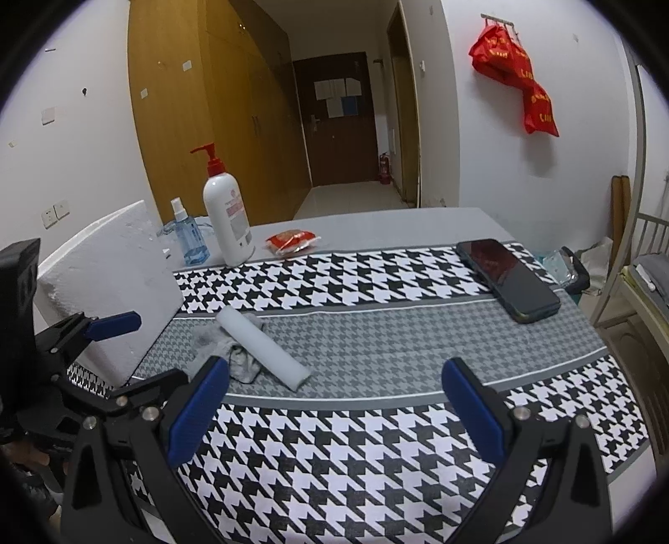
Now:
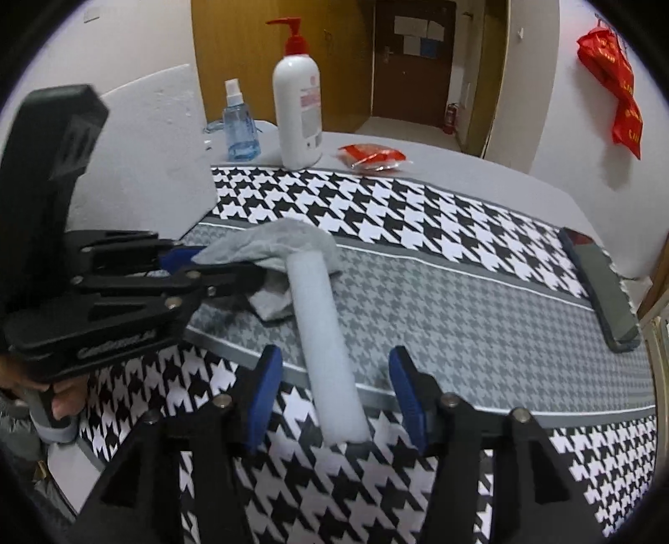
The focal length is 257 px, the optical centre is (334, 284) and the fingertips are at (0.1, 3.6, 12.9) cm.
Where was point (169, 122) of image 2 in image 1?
[140, 247]
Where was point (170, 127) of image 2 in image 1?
[141, 250]
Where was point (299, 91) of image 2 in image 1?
[224, 205]
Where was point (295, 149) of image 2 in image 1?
[232, 250]
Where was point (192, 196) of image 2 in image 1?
[165, 298]
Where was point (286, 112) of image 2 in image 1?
[218, 223]
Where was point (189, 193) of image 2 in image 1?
[162, 296]
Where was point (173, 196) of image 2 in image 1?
[151, 300]
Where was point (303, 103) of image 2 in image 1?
[229, 213]
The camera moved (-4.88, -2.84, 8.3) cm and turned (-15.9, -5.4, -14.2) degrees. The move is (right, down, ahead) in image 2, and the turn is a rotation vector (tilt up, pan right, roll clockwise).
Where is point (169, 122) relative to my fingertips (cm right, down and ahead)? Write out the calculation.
In image 1: (140, 247)
Lens distortion: too large to triangulate
Depth: about 15.0 cm
Right of the camera: about -13.9 cm
Down from the camera: about -13.7 cm
From the fingertips = (right, down, depth) - fingertips = (-13.9, -13.7, 15.0) - (0.1, 3.6, 12.9) = (-14.0, -17.3, 2.1) cm
Between the fingers? no
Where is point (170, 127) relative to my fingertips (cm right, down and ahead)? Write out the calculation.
In image 1: (141, 250)
Lens distortion: too large to triangulate
Depth: about 15.4 cm
Right of the camera: about -14.0 cm
Down from the camera: about -13.4 cm
From the fingertips = (right, down, depth) - fingertips = (-14.0, -13.4, 15.4) - (0.1, 3.6, 12.9) = (-14.1, -17.0, 2.5) cm
Between the fingers? no
